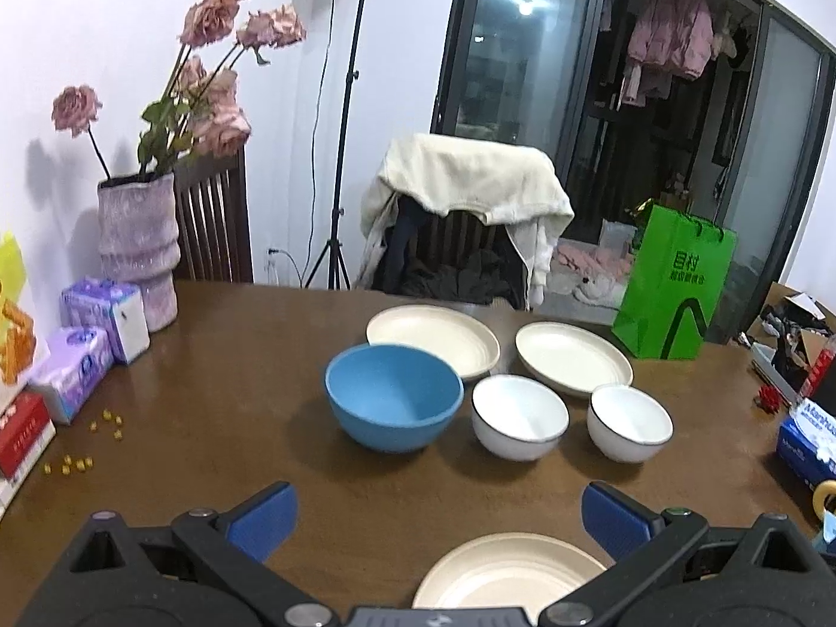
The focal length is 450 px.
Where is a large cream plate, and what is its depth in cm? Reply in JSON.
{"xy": [448, 334], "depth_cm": 71.1}
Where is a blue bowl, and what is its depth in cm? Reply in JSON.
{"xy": [395, 399], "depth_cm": 54.0}
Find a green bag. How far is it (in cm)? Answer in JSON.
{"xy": [681, 269], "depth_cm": 69.0}
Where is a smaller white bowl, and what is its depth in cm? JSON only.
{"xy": [521, 418], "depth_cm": 54.1}
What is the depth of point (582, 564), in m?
0.37
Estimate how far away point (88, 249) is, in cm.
53.3
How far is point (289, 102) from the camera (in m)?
1.41
